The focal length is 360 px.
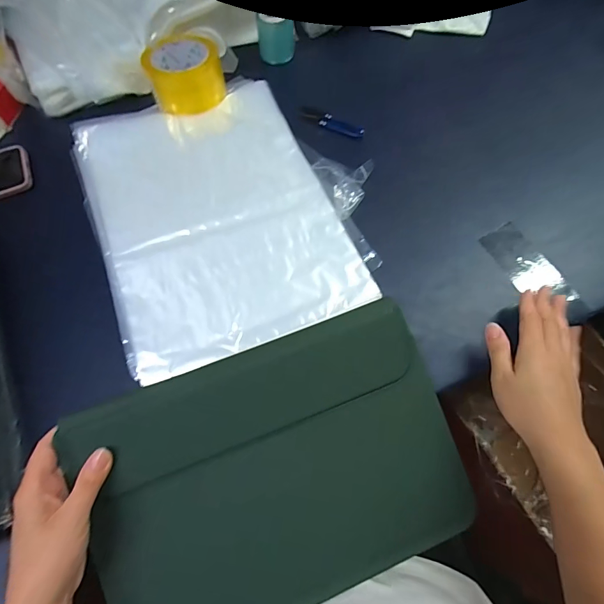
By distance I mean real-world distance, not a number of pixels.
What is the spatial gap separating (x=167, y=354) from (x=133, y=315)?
0.066 m

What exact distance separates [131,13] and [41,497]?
66.2cm

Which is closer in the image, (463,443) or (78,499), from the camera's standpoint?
(78,499)

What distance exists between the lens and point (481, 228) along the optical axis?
464 millimetres

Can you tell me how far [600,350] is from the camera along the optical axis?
27.70 inches

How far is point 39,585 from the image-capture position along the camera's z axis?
0.269 m

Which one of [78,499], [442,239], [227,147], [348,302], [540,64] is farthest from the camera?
[540,64]

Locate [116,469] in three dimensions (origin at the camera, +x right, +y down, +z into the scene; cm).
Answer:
(-16.3, 14.8, 31.6)

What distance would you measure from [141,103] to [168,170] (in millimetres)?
196

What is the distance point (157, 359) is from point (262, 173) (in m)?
0.287

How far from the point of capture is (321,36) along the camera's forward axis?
2.051 feet

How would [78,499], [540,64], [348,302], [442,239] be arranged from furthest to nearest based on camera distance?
[540,64] → [442,239] → [348,302] → [78,499]

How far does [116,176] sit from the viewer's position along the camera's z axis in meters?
0.478

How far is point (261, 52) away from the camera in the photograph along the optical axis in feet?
1.946

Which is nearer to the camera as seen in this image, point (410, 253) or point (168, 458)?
point (168, 458)

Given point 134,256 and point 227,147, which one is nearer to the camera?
point 134,256

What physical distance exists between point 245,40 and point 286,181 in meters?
0.316

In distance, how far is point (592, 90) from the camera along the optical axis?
0.562 m

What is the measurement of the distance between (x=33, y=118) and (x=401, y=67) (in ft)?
1.983

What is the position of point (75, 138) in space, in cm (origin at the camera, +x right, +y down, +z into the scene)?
(-31.7, -22.8, 50.2)

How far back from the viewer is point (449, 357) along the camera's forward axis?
404 millimetres

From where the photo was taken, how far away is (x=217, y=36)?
59.1 centimetres

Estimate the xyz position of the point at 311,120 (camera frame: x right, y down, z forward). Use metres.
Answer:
(0.014, -0.274, 0.543)
